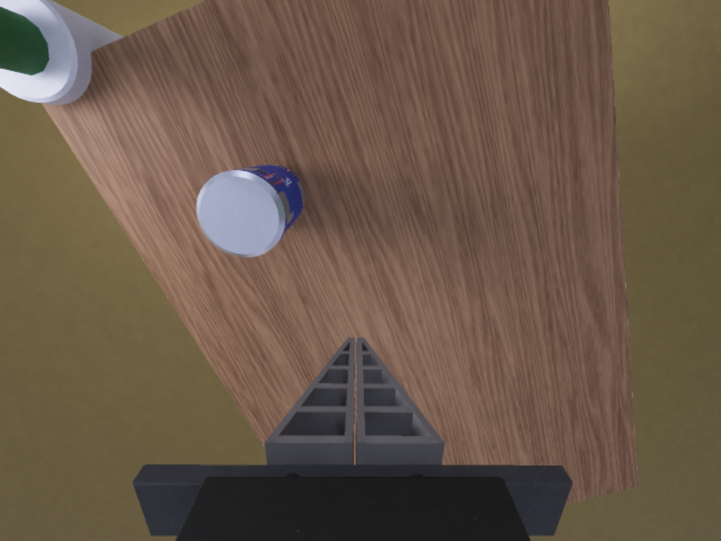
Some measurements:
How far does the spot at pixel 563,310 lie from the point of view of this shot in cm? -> 41.3 cm
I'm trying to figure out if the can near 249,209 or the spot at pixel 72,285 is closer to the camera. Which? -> the can near 249,209
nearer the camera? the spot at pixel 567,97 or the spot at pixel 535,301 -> the spot at pixel 567,97
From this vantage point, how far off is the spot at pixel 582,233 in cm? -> 37.7 cm
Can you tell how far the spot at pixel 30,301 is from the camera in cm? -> 124.3 cm
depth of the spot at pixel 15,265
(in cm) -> 119.0 cm
